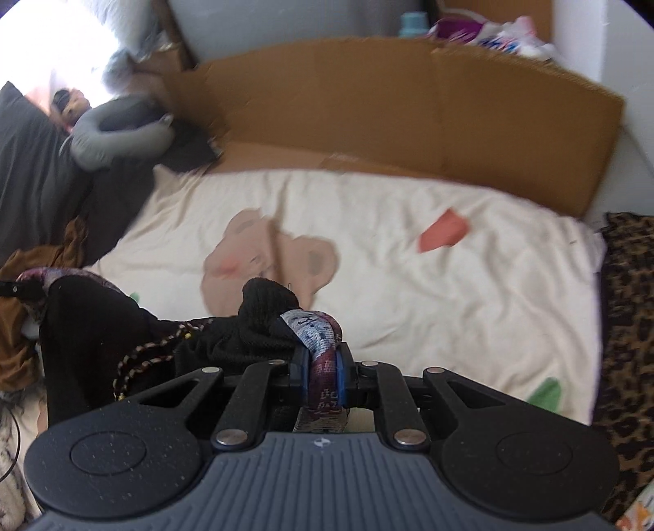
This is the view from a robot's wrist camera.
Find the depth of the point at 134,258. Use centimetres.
45.9 centimetres
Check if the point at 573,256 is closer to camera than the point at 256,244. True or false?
true
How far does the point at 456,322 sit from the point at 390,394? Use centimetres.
23.9 centimetres
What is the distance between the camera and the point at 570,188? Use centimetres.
28.6 centimetres
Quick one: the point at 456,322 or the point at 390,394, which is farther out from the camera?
the point at 456,322
